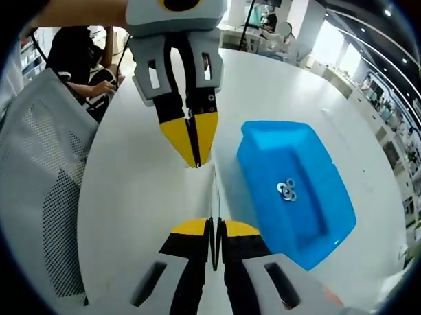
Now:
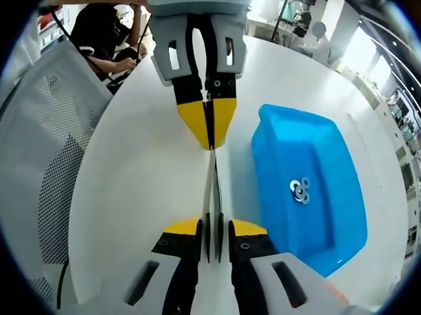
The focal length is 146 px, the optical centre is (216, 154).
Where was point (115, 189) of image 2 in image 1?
[119, 215]
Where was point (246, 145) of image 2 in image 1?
[233, 157]
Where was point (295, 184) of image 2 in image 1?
[282, 186]
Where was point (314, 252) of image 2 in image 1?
[309, 241]
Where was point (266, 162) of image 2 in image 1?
[253, 171]
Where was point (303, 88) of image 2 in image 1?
[278, 93]
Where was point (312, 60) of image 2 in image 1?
[282, 63]
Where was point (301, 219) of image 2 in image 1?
[292, 215]
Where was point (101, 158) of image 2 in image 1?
[99, 187]
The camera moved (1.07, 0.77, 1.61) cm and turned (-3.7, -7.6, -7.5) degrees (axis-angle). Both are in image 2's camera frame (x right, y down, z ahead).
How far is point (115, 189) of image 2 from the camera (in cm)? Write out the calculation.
In image 1: (119, 215)
Lens distortion: too large to triangulate
Depth by eye: about 12.3 cm
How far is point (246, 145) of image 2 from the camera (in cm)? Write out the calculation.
In image 1: (233, 157)
Lens distortion: small
Corrected for the turn = (233, 157) rotated by (3.7, 7.6, 7.5) degrees = (253, 151)
Shift in x = 253 - 246 = 7 px, too small to triangulate
Depth by eye: about 17.1 cm
